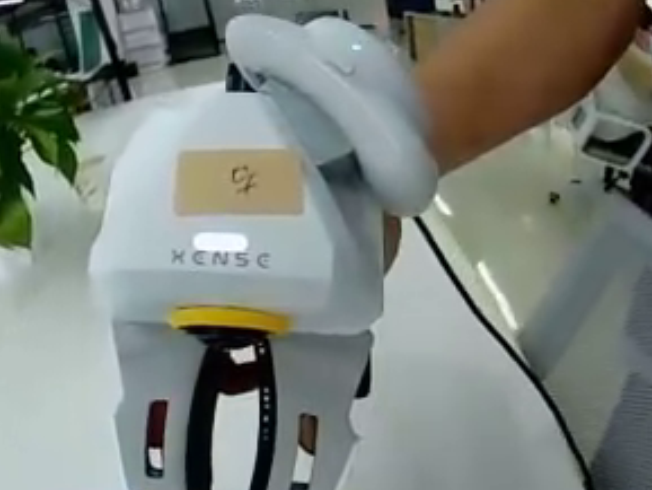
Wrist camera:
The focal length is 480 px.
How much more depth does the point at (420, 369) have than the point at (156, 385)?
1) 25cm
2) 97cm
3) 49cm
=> 1)
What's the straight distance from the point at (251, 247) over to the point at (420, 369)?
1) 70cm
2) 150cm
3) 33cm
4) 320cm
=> 3)
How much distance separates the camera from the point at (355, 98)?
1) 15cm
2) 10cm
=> 2)
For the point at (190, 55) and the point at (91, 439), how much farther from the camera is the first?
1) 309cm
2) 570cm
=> 2)
